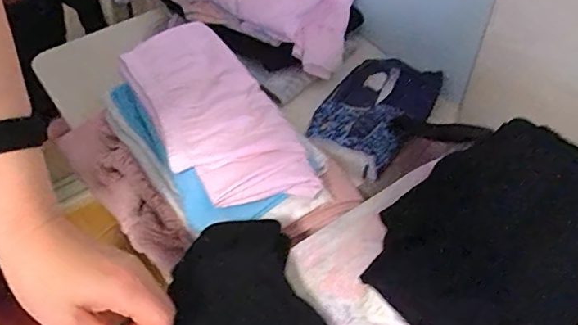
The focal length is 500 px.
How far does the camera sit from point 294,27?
678mm

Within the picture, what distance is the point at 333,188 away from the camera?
584mm

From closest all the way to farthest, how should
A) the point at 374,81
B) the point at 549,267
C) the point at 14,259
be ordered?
the point at 14,259
the point at 549,267
the point at 374,81

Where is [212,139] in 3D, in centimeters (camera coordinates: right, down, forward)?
(-8.3, -2.5, 54.7)

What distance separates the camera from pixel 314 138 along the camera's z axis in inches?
24.71

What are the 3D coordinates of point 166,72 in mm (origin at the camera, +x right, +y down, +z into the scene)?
(-144, -106, 597)

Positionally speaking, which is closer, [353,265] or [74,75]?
[353,265]

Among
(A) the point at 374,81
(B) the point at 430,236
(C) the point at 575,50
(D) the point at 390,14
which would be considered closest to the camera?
(B) the point at 430,236

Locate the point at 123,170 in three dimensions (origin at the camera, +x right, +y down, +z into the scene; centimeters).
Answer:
(-19.2, 1.0, 58.9)

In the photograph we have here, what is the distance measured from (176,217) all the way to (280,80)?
0.271 m

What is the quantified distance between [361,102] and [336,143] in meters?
0.091

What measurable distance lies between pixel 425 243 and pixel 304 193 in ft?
0.508

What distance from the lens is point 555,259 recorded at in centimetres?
37.7

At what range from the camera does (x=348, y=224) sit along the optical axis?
0.476 m

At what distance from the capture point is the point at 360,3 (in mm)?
781

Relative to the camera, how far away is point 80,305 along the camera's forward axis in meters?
0.331

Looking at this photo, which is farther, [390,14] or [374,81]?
[390,14]

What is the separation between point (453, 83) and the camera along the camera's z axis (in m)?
0.694

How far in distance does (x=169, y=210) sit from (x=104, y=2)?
55.1cm

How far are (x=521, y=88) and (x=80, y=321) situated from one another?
1.740ft

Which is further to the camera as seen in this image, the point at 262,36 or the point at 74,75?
the point at 74,75

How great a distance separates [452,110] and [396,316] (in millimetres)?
392

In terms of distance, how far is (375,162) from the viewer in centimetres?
60.9
